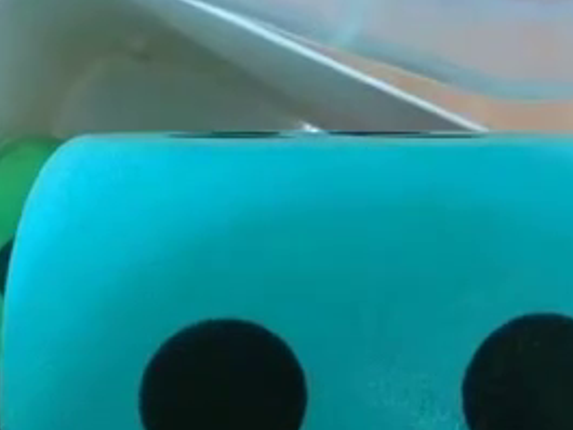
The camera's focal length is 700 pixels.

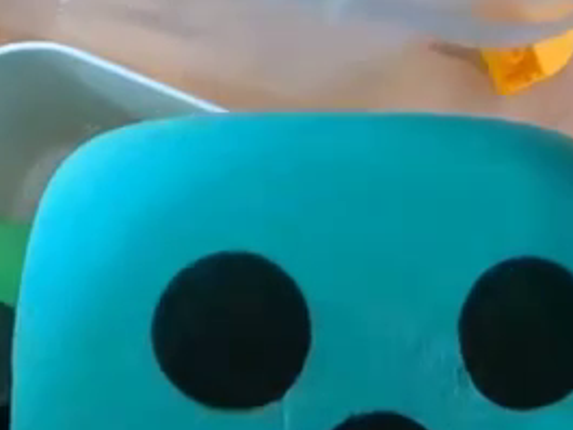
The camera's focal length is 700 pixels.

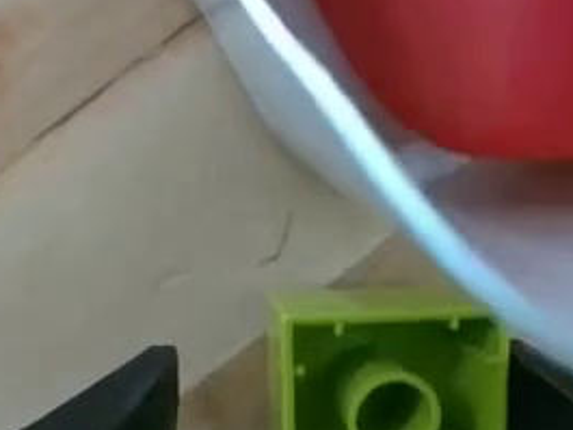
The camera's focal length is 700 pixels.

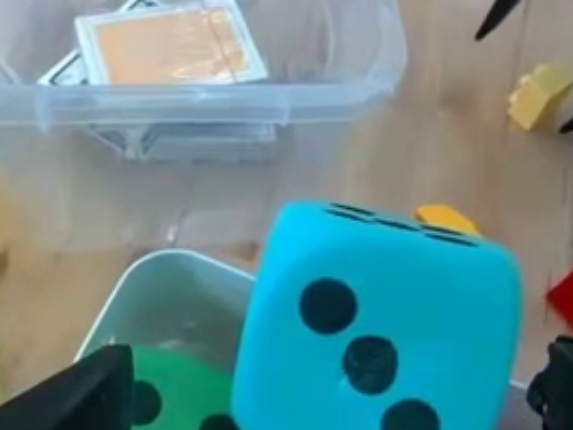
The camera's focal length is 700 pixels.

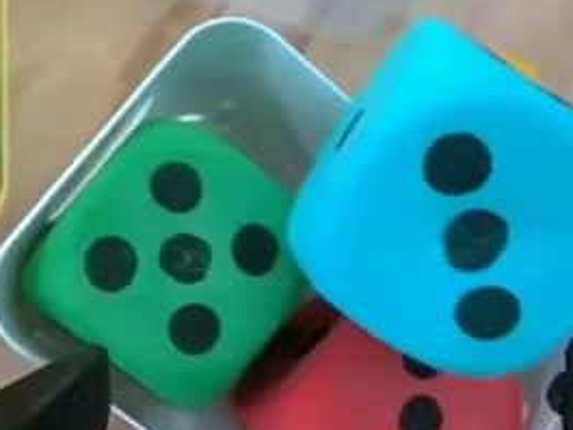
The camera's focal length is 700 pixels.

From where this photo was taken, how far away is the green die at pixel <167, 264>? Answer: 8.9 in
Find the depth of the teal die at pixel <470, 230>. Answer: 7.3 in
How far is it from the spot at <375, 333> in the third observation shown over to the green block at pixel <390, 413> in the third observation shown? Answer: 0.5 in
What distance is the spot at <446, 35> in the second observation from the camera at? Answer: 10.3 in
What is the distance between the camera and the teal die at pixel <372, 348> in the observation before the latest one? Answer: 8.2 in
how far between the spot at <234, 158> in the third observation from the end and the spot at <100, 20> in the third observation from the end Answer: 1.2 in
